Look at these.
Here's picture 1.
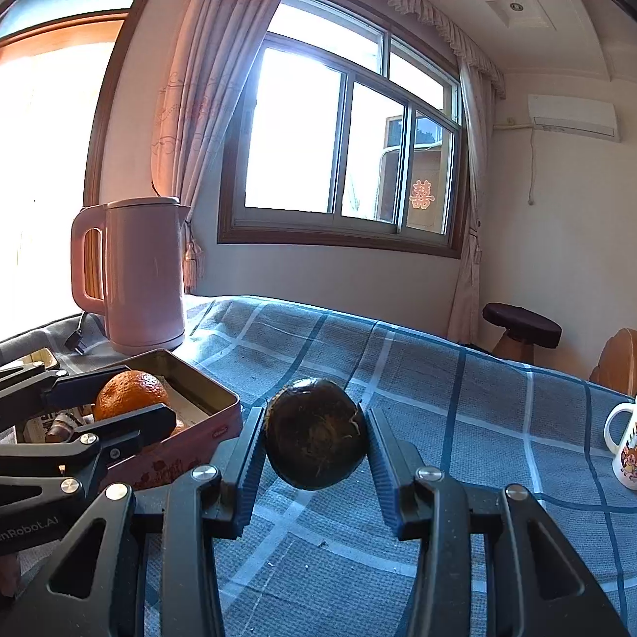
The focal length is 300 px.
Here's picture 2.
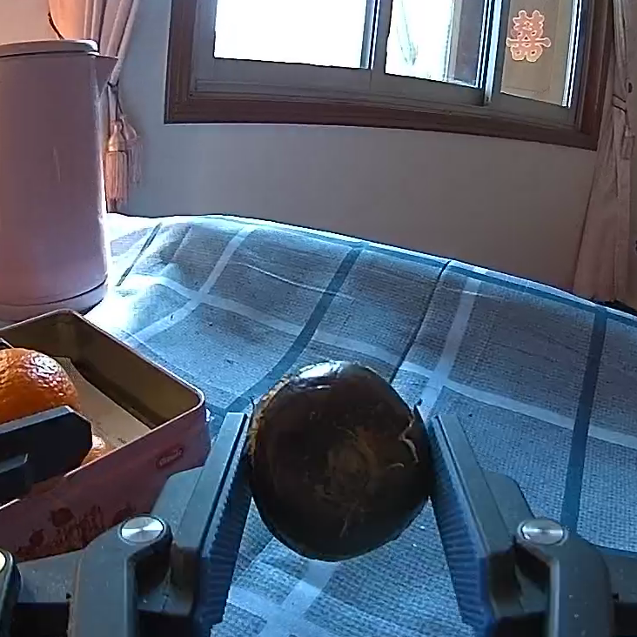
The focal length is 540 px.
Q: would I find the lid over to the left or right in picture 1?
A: left
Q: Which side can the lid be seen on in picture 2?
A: left
